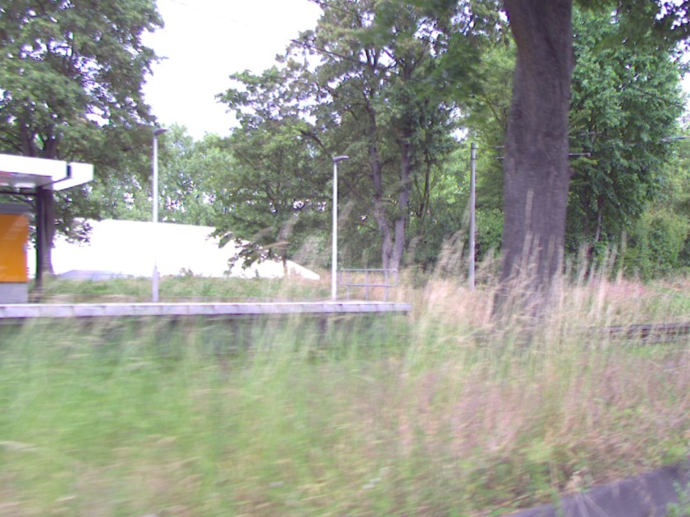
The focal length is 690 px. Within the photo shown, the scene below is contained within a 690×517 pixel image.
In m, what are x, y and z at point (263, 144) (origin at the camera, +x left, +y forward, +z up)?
(2.55, 21.79, 3.43)

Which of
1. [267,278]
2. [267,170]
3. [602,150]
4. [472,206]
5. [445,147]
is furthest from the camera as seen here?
[602,150]

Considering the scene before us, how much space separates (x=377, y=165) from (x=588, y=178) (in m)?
9.67

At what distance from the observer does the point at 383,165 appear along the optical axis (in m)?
26.5

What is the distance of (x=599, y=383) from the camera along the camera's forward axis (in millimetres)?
5260

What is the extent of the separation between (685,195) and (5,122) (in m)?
35.6

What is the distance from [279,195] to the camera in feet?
84.4

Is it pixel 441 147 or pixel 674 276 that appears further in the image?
pixel 674 276

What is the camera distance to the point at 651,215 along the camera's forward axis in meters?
36.0

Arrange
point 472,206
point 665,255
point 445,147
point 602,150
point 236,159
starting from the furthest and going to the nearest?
point 665,255
point 602,150
point 236,159
point 445,147
point 472,206

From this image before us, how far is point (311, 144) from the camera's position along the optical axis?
78.5ft

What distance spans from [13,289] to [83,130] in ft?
20.5

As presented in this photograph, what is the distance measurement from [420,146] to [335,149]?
11.2 ft

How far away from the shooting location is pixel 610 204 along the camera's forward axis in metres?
31.6

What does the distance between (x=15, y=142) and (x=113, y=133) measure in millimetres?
3265

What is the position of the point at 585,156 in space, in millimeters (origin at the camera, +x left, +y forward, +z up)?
(-9412, 27210, 3841)

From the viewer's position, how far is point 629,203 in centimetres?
3209

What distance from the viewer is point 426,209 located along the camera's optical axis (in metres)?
29.5

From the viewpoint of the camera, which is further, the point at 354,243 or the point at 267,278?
the point at 354,243

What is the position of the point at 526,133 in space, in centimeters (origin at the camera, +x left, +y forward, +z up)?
(-176, 679, 118)

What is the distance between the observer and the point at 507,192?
6.92 meters

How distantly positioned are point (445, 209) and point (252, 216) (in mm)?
7756

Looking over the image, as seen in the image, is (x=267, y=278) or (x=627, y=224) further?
(x=627, y=224)
